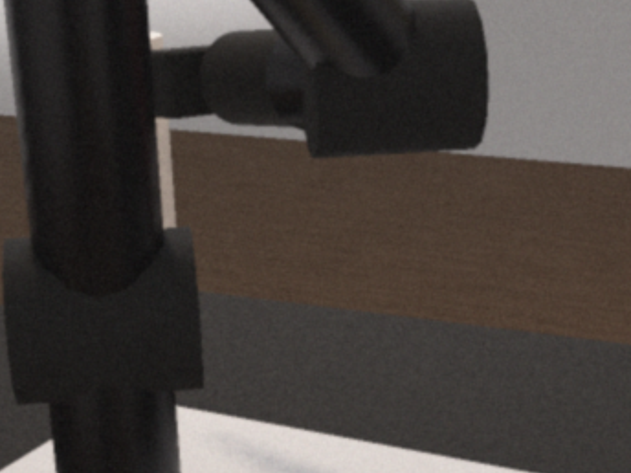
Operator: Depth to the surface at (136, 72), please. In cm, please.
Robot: About 63.3 cm from the camera.
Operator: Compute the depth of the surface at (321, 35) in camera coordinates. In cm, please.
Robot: It's 68.8 cm away.
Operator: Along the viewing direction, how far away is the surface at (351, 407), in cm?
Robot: Estimated at 107.2 cm.
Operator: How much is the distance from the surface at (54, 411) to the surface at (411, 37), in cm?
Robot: Just about 24.2 cm.
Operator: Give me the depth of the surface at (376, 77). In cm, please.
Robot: Somewhere near 70.8 cm.
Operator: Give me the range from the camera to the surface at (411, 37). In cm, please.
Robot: It's about 71.2 cm away.
